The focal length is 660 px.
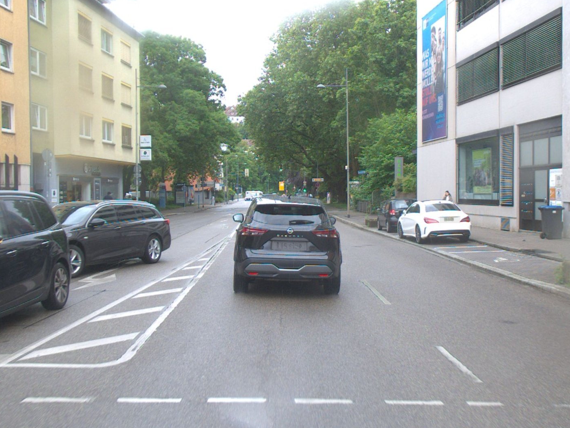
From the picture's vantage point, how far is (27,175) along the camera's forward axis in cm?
3508

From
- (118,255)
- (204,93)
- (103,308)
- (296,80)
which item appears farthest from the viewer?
(204,93)

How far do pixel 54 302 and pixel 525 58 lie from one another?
21114mm

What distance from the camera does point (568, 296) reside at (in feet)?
37.1

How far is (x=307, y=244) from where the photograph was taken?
10.1 m

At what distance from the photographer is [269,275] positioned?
1008cm

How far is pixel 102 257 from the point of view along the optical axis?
45.2 ft

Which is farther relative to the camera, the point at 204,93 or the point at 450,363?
the point at 204,93

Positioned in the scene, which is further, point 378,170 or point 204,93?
point 204,93

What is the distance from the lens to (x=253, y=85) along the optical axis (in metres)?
70.3

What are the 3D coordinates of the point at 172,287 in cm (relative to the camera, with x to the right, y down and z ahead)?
(-209, 130, 1221)

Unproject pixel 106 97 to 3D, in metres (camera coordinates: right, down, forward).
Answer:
(-11.82, -7.35, 43.54)

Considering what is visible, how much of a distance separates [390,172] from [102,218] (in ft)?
120

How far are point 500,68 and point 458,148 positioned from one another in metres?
5.64

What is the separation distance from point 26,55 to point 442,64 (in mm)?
21922

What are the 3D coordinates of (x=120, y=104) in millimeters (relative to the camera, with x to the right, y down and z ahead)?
(-11544, -7293, 46209)

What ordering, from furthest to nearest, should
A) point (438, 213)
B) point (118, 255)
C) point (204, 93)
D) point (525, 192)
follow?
point (204, 93) > point (525, 192) > point (438, 213) > point (118, 255)

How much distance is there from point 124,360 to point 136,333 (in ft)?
4.42

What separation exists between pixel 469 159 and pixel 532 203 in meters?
8.28

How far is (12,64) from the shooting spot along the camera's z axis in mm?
33653

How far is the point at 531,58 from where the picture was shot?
24.4m

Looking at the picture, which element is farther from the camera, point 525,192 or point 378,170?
point 378,170

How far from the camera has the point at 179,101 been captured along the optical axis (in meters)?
70.5
